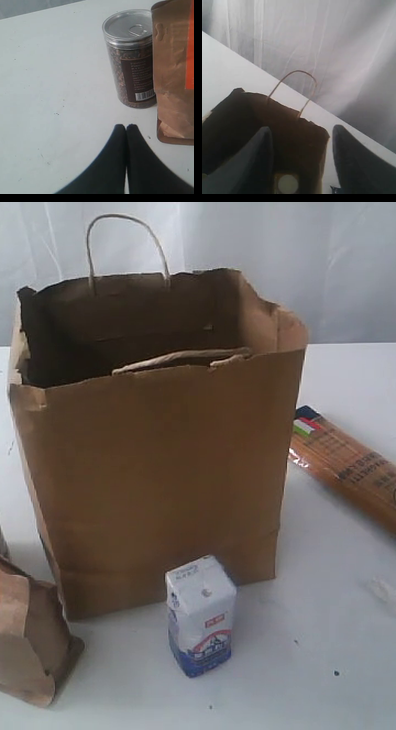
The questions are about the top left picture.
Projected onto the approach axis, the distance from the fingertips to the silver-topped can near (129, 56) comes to 13.4 centimeters.
